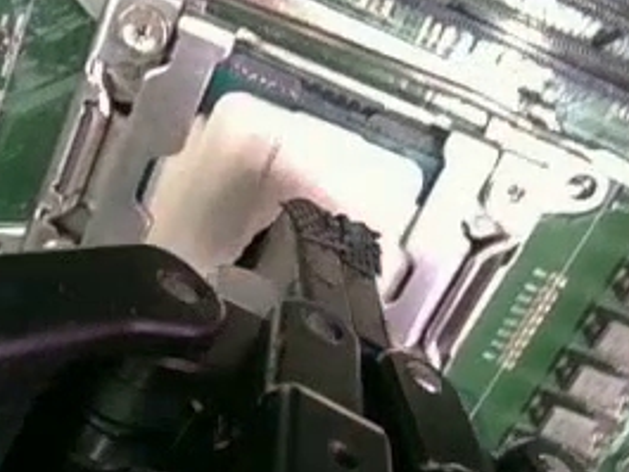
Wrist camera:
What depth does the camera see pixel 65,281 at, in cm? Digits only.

10

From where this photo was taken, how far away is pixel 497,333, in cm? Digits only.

19

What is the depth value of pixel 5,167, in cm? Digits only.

17

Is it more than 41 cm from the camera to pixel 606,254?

no

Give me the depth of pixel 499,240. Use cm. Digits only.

17

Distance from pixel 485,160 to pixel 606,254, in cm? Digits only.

3

